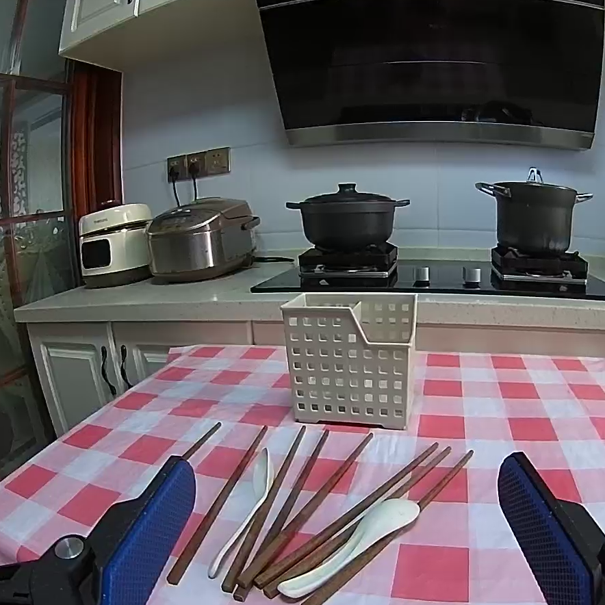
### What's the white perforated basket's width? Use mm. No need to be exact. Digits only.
143

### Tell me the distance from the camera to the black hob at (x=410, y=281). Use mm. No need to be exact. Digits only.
866

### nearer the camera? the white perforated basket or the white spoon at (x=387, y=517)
white spoon

